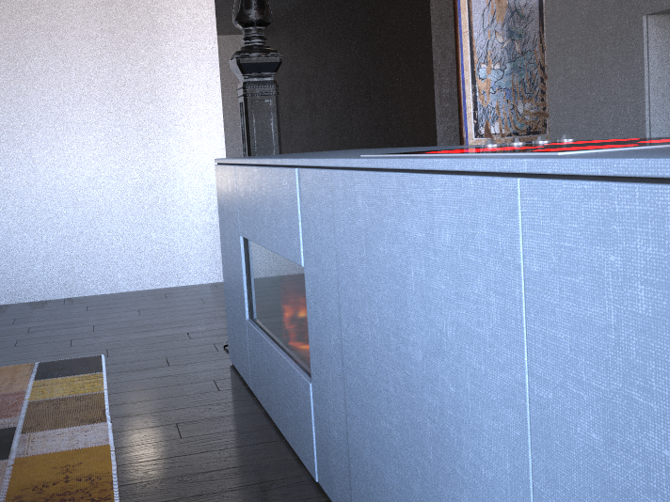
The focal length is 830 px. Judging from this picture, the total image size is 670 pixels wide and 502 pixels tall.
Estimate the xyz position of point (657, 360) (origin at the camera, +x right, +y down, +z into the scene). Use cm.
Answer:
(30, 10, 78)

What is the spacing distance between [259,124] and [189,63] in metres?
2.00

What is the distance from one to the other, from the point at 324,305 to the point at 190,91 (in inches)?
147

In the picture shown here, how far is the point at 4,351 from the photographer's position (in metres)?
3.90

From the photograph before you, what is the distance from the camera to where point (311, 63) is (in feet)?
29.1

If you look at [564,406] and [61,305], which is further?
[61,305]

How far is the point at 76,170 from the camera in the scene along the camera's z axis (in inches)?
205

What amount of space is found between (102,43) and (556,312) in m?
4.77

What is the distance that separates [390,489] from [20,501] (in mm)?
1090

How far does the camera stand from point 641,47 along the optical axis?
4.30 metres

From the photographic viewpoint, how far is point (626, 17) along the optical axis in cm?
439

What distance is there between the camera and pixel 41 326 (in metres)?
4.42

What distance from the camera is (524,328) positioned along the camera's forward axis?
1020mm

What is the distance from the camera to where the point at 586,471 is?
919 mm

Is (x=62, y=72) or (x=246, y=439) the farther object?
(x=62, y=72)

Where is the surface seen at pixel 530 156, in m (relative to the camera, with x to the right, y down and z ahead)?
(0.24, -0.12, 1.04)

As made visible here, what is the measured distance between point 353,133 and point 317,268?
5858 mm

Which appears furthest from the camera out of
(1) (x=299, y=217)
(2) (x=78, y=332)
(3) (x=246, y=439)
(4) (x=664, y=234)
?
(2) (x=78, y=332)

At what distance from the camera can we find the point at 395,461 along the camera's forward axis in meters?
1.53

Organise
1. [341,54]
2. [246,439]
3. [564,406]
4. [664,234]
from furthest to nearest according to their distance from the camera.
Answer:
[341,54] → [246,439] → [564,406] → [664,234]

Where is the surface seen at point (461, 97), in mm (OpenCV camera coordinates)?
(888, -1081, 5851)

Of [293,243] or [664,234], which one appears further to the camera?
[293,243]

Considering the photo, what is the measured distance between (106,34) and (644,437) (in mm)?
4940
